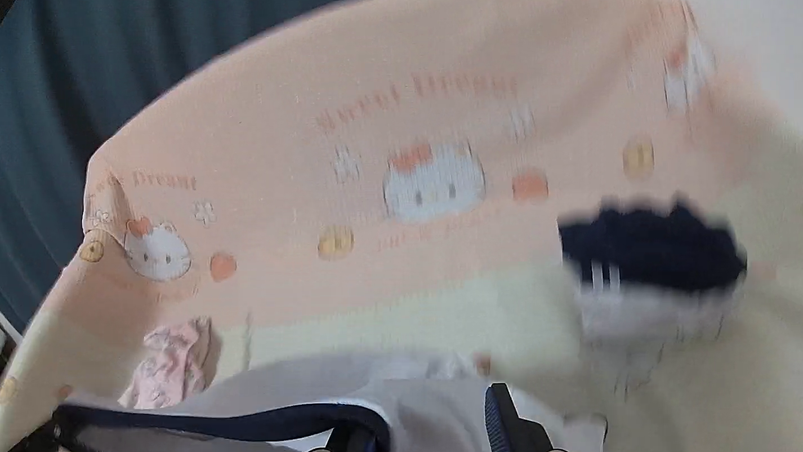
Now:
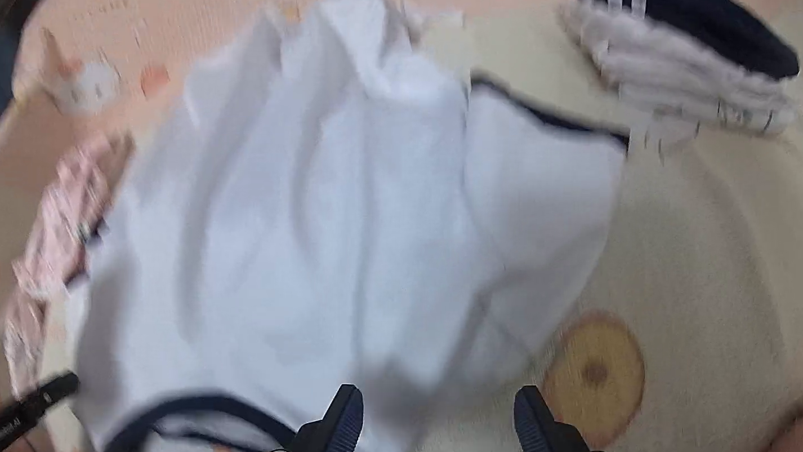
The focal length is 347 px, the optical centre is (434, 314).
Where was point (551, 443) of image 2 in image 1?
on the gripper
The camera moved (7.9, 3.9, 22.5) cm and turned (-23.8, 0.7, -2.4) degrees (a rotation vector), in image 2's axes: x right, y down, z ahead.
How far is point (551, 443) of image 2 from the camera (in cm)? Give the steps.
Same point in image 1: it moves with the camera, so can't triangulate
Depth by eye ≈ 8.0 cm
